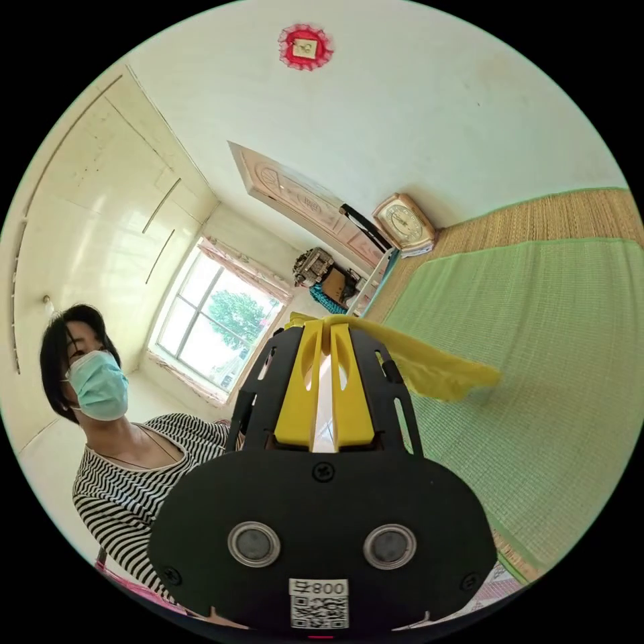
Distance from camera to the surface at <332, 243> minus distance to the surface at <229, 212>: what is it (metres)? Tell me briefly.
Depth difference is -0.66m.

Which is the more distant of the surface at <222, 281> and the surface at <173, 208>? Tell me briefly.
I'd go with the surface at <222, 281>.

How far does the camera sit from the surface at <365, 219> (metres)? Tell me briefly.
I'd estimate 1.43m.

